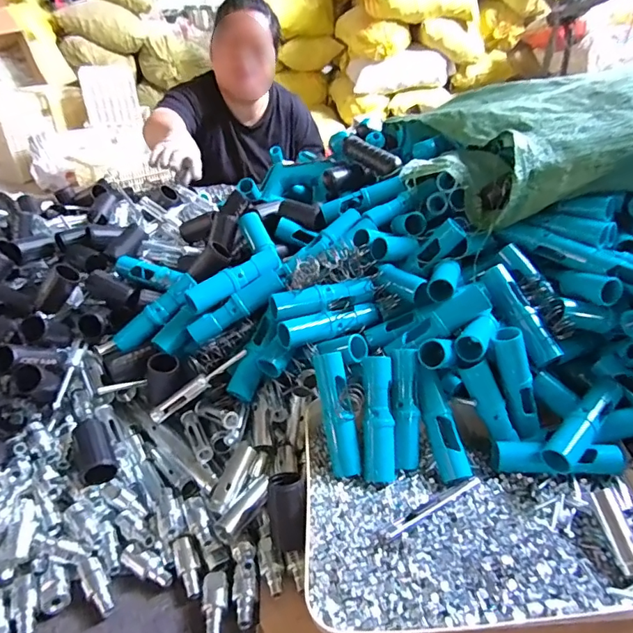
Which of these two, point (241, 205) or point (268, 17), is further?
point (268, 17)

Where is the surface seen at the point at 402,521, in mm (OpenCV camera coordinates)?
(76, 182, 416)

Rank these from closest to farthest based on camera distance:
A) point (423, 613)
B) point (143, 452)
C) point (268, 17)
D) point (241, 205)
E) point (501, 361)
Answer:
1. point (423, 613)
2. point (501, 361)
3. point (143, 452)
4. point (241, 205)
5. point (268, 17)

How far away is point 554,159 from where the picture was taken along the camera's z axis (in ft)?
1.772

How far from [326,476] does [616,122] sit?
1.740 ft

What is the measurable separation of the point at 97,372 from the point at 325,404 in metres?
0.291

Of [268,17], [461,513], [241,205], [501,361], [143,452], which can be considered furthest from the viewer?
[268,17]

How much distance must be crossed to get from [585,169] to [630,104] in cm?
15.9

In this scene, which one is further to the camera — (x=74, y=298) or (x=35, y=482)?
(x=74, y=298)

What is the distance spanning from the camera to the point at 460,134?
70.2cm

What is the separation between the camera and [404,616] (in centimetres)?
36.1

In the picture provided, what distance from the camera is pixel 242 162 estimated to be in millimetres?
1421

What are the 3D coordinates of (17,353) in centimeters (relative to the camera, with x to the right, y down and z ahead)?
(-33.2, 4.1, 53.4)

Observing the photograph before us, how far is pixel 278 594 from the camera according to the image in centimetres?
41.1

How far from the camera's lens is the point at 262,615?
402 millimetres

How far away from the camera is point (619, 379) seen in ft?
1.650

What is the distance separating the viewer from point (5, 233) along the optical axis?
720 mm

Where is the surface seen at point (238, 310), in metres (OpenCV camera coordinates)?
(-0.089, -0.007, 0.544)

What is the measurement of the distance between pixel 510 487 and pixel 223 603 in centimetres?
28.7

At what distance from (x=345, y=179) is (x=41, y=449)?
1.759ft

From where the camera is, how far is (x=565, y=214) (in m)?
0.555

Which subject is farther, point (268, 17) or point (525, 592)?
point (268, 17)

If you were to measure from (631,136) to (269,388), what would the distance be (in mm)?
492
